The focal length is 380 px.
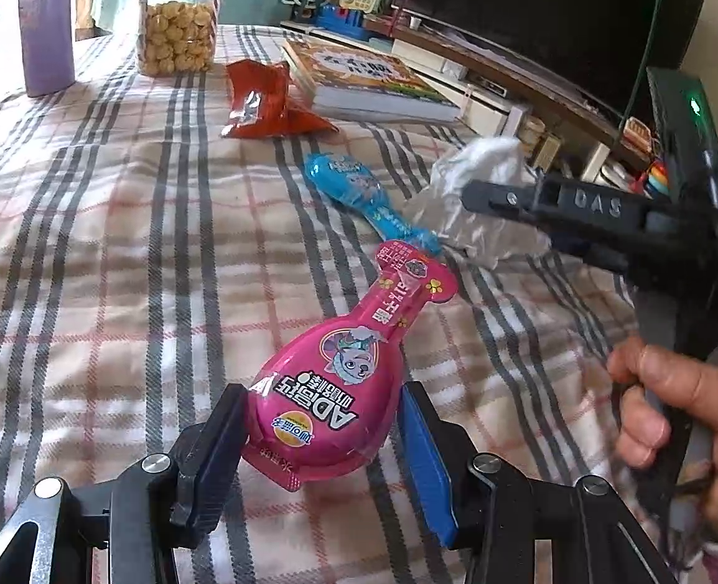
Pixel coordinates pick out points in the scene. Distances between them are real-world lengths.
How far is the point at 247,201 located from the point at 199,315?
0.258 feet

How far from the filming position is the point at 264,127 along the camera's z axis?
24.5cm

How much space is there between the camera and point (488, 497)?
0.068 m

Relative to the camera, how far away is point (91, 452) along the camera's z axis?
104 mm

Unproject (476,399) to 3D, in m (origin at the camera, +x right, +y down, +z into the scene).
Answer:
(0.053, 0.047, 0.162)

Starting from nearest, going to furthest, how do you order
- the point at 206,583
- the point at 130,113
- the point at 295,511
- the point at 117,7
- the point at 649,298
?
the point at 206,583 < the point at 295,511 < the point at 649,298 < the point at 130,113 < the point at 117,7

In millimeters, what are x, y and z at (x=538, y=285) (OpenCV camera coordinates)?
(118, -4, 232)

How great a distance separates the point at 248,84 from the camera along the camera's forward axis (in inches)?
9.74

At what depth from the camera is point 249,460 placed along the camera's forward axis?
10.0 centimetres

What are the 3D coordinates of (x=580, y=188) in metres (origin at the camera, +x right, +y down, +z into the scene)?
(0.092, -0.042, 0.136)

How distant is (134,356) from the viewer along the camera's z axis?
13.4 cm

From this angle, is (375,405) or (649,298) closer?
(375,405)

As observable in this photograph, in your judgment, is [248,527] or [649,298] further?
[649,298]

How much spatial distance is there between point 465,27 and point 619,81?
2.216 feet

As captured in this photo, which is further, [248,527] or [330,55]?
[330,55]

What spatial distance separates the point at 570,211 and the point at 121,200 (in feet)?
0.713

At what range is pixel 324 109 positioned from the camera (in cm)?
31.9

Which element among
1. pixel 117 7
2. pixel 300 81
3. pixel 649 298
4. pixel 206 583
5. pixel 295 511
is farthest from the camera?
pixel 117 7

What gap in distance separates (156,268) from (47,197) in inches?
3.73

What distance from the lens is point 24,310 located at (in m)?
0.126

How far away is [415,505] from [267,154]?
0.224 meters

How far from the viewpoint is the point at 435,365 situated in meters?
0.169

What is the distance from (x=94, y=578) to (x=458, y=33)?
5.990 feet
